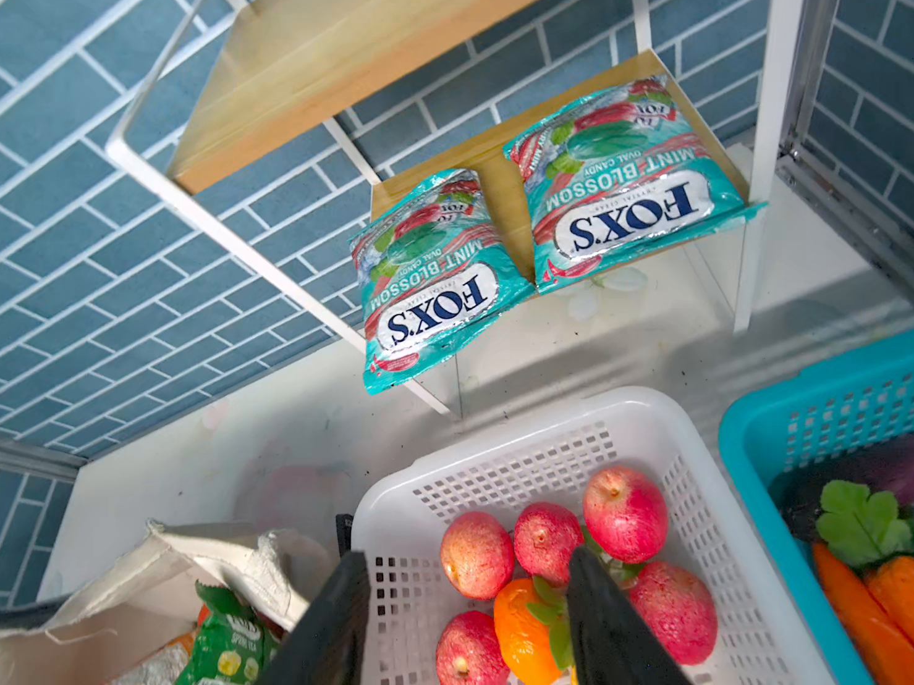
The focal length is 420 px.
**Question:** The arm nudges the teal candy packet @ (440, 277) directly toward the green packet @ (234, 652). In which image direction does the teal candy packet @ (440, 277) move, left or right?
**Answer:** left

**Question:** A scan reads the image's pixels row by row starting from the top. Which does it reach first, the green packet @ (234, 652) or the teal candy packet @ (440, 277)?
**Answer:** the teal candy packet

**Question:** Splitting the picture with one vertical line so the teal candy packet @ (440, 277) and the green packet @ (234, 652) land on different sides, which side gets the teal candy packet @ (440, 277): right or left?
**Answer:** right

